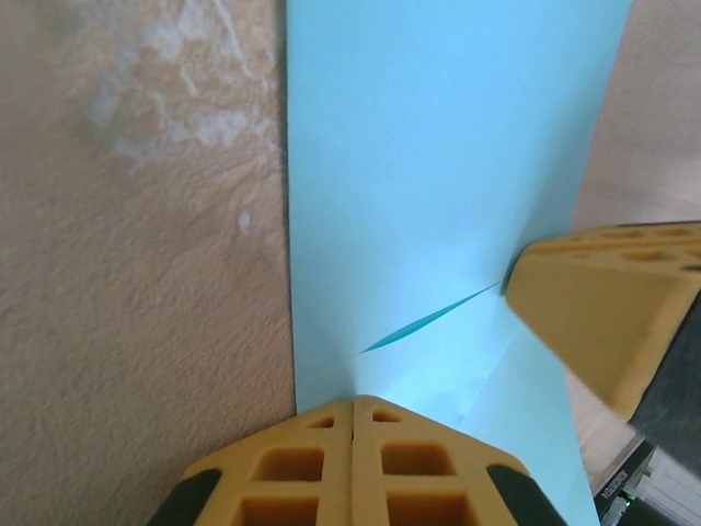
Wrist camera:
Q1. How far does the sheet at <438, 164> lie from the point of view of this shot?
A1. roughly 83 mm

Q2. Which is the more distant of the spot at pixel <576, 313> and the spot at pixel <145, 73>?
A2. the spot at pixel <576, 313>

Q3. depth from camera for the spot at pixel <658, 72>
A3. roughly 130 mm

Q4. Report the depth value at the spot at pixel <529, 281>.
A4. roughly 110 mm

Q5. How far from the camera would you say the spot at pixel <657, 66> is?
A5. roughly 128 mm

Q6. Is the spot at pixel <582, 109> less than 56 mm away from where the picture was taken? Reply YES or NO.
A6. NO

